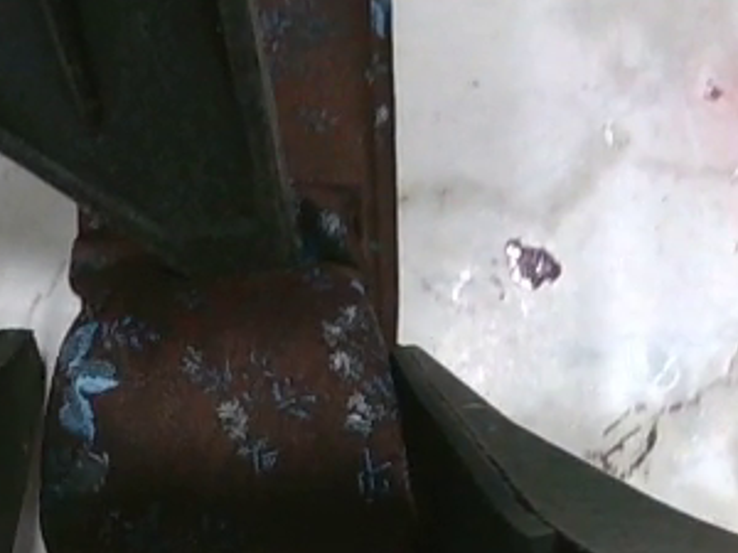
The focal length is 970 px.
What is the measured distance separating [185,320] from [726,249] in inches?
4.01

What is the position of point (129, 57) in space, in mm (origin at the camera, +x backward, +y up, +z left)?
(-109, 26, 28)

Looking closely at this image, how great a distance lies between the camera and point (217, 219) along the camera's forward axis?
0.383 feet

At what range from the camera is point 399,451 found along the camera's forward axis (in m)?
0.118

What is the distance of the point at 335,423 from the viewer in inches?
4.61

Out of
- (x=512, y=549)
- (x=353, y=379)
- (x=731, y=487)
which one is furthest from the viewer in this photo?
(x=731, y=487)

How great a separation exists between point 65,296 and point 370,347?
0.058 m

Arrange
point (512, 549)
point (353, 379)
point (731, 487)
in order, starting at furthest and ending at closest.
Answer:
point (731, 487), point (353, 379), point (512, 549)

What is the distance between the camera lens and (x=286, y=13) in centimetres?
14.2

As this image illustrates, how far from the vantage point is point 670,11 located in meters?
0.187

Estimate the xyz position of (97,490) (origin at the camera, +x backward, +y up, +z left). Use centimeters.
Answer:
(-11.3, -2.6, 3.3)

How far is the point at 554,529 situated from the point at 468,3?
122 mm

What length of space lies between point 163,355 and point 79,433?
0.014 meters

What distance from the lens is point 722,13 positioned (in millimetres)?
189

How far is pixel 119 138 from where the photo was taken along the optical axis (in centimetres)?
11.2

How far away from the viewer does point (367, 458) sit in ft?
0.384

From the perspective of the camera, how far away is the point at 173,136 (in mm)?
111

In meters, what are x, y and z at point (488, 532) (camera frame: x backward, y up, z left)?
(-0.089, -0.023, -0.010)

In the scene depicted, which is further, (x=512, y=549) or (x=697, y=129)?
(x=697, y=129)

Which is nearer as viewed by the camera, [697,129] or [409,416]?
[409,416]

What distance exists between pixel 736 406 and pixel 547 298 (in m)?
0.036

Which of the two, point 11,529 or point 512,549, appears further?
point 11,529
